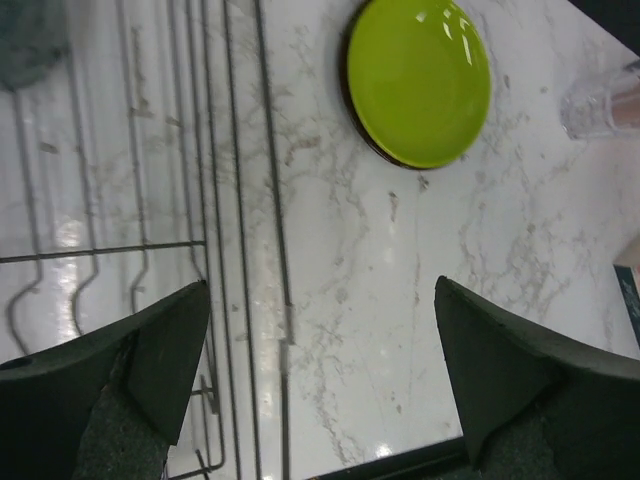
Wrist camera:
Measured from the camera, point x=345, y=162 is 342 millimetres away.
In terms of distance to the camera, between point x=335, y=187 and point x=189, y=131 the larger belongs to point x=335, y=187.
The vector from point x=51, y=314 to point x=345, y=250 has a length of 224 millimetres.
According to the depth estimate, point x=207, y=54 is 289 millimetres from the camera.
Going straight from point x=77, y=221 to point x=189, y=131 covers 99 millimetres.
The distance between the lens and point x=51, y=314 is 262 millimetres.
